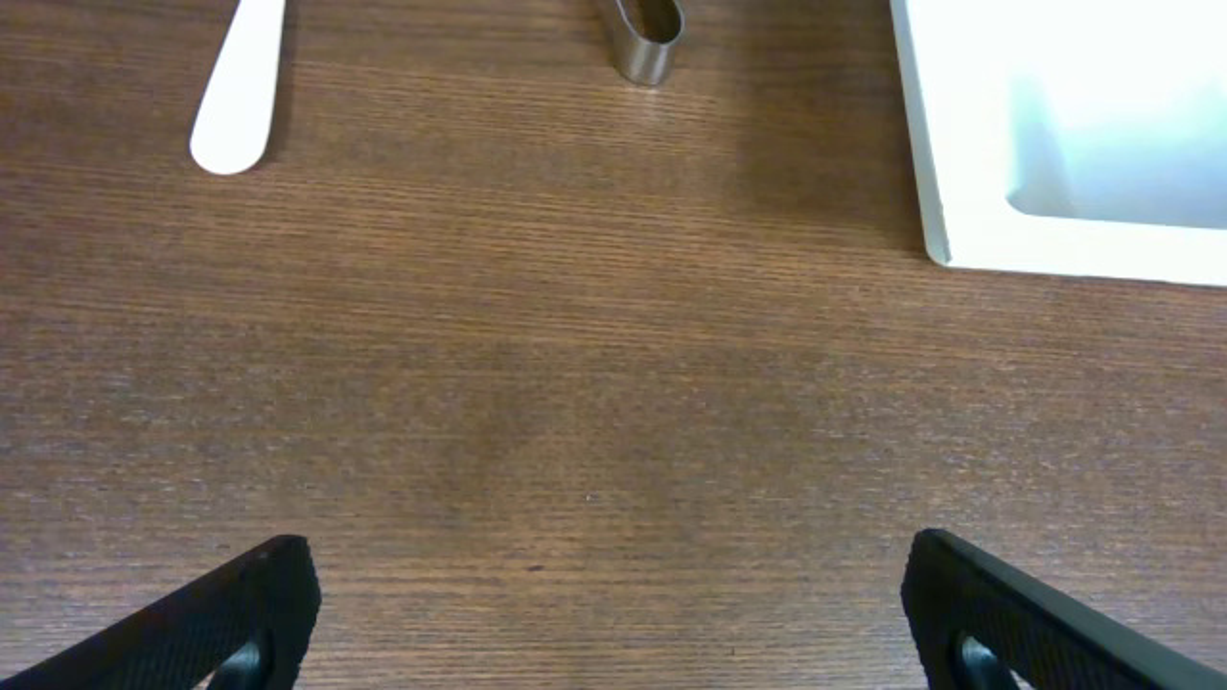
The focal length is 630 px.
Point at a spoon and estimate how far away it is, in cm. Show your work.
Location: (232, 127)
Opposite edges: (211, 77), (274, 94)
Span in the image = √((274 − 211)² + (94 − 77)²) = 65 px
Real span ≈ 2.2 cm
Distance = focal length × real span ÷ span in the image = 630 × 2.2 ÷ 65 = 21.3 cm
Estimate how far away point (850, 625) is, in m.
0.17
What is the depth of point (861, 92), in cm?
22.4
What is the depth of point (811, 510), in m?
0.18
